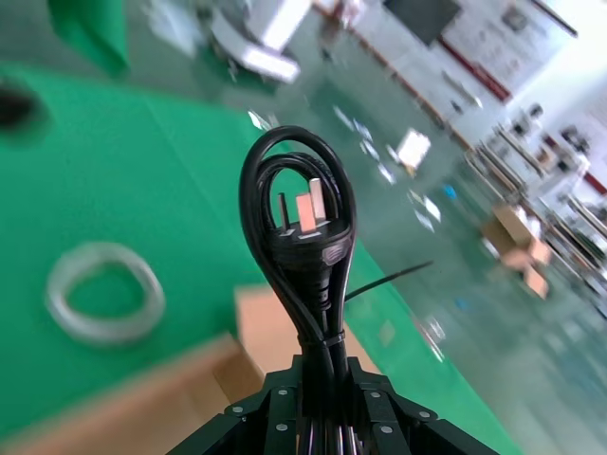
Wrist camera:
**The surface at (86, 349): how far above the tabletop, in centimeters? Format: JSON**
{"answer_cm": 0.0}

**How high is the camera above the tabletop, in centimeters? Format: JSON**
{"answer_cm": 32.8}

